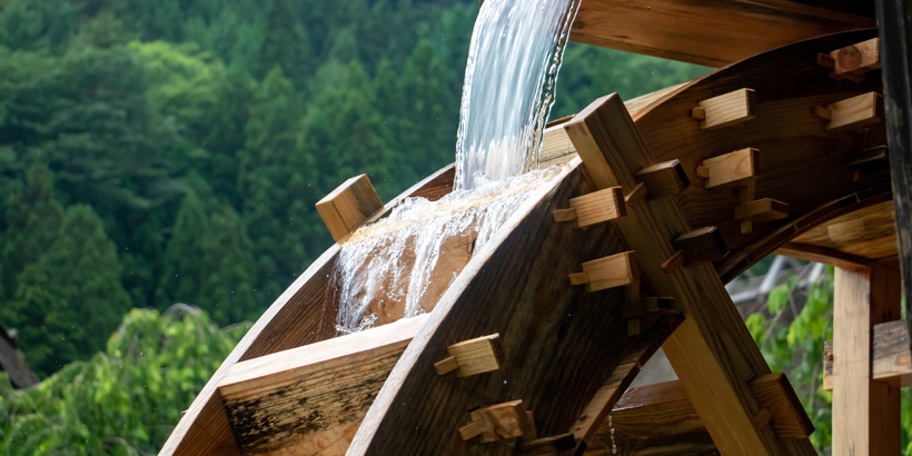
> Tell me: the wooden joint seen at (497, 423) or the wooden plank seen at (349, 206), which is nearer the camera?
wooden joint
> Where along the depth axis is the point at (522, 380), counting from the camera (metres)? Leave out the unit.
2.6
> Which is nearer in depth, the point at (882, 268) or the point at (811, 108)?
point at (811, 108)
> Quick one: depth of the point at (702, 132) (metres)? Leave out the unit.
2.9
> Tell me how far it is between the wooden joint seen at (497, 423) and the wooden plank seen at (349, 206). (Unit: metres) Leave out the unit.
1.0
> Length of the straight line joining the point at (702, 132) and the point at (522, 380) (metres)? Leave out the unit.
0.7
